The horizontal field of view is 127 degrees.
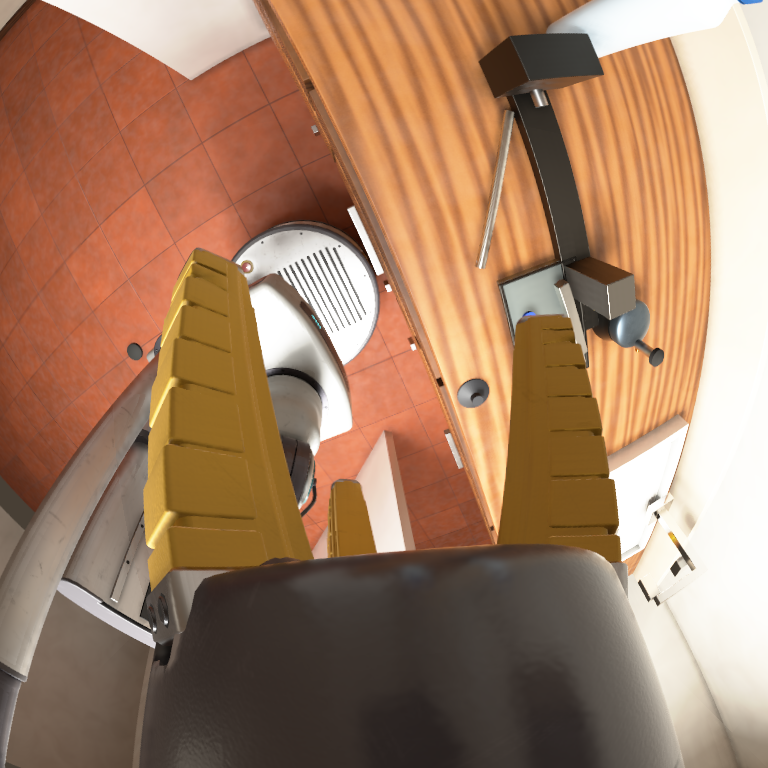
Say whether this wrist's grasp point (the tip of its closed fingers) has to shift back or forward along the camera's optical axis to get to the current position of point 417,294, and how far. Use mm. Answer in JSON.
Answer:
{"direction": "forward", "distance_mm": 355}

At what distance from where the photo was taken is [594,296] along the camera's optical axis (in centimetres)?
41.6

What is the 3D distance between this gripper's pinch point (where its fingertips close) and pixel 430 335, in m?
0.406

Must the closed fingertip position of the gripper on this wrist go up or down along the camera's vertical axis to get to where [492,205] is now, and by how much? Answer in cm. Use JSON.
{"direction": "up", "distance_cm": 24.4}

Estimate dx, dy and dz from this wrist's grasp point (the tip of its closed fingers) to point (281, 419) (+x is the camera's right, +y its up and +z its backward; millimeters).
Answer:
(-144, -54, -351)

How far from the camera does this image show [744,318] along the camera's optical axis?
0.444m

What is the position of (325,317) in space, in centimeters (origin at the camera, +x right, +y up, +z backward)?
(-20.2, 22.9, -116.4)

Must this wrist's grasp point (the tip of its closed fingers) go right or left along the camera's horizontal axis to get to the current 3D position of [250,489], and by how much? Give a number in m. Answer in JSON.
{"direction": "left", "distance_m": 0.016}

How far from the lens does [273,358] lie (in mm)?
540

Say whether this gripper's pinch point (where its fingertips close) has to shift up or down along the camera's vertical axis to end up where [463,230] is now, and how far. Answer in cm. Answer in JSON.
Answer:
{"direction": "up", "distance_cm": 21.4}

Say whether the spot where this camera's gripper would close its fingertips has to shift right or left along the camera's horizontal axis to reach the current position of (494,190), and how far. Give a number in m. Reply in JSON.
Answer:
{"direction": "right", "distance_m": 0.157}

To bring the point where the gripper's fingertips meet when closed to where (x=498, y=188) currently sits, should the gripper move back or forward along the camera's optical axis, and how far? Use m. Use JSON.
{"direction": "forward", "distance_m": 0.268}

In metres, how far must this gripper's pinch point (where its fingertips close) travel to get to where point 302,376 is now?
0.445

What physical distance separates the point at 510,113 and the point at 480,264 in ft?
0.756

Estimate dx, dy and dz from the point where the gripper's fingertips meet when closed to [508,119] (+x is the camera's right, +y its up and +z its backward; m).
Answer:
(0.175, 0.356, -0.216)

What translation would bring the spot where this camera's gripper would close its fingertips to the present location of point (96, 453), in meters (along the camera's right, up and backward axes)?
(-0.298, -0.076, -0.135)

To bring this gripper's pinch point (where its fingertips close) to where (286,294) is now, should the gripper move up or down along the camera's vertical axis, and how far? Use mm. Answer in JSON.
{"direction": "up", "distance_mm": 135}

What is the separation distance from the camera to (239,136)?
0.989 metres
